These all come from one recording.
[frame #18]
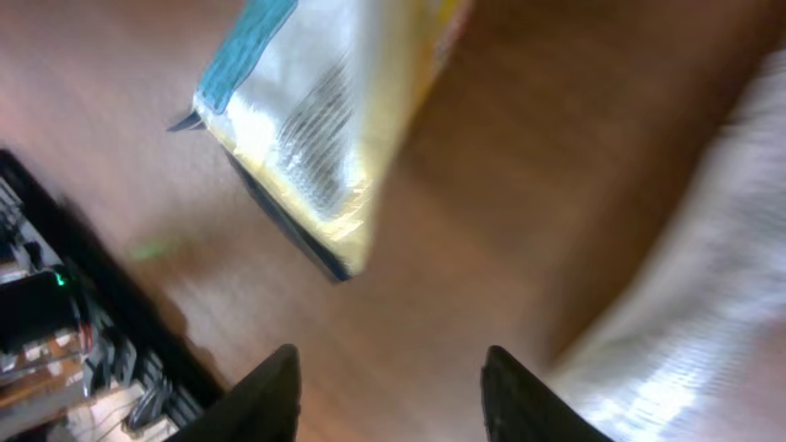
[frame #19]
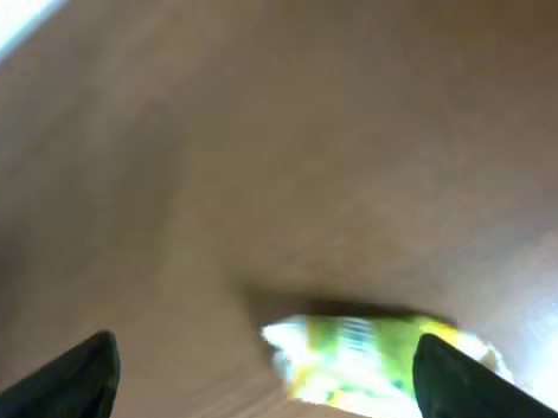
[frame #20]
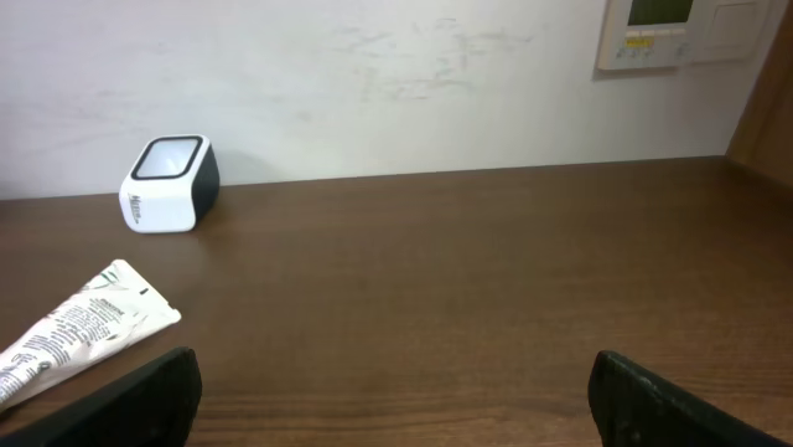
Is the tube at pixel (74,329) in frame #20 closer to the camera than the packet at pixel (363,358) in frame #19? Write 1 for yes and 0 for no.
0
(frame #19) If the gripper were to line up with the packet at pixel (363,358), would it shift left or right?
right
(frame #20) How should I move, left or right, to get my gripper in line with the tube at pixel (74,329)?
left
